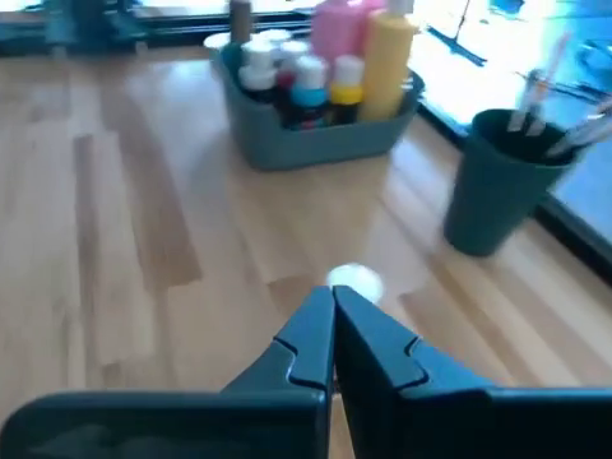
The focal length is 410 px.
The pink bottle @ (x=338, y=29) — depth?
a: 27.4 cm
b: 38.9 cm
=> b
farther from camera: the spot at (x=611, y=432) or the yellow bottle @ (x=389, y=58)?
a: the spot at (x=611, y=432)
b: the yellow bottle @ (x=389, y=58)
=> b
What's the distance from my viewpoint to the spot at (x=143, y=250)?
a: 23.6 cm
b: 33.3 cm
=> b
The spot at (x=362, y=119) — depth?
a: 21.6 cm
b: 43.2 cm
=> b
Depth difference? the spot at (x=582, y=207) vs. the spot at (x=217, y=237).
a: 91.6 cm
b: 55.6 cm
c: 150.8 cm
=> c
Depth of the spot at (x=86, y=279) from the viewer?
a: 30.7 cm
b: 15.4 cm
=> a
